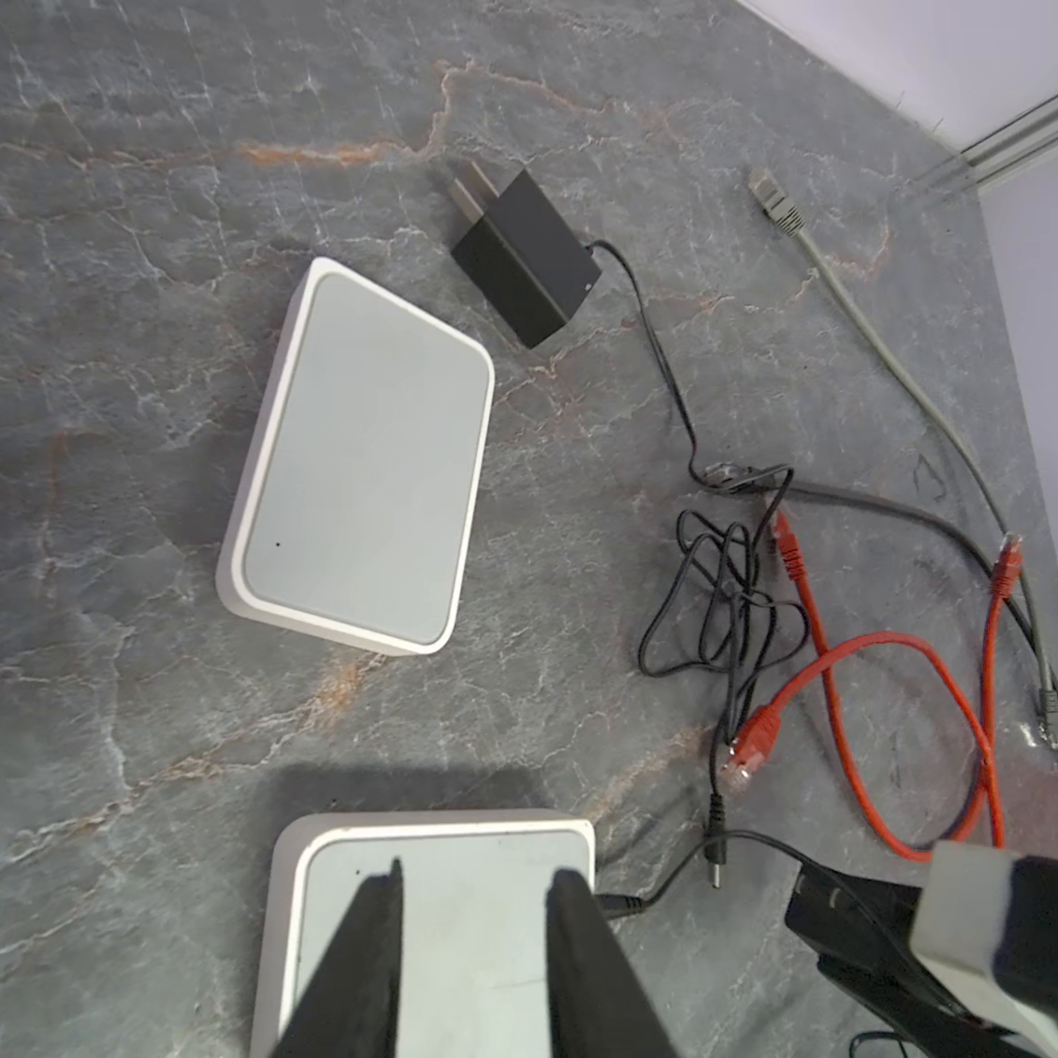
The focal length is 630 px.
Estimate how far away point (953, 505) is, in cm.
46.5
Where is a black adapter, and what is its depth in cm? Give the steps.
Position in the image: (524, 259)
Edges: (472, 279), (557, 212)
Span in pixels = sqrt((557 - 472)^2 + (279 - 212)^2) = 108 px
Physical span: about 4.0 cm
Distance = focal length * physical span / span in pixels = 630 * 4.0 / 108 = 23.3 cm
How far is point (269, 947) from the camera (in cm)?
17.0
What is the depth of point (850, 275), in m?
0.43
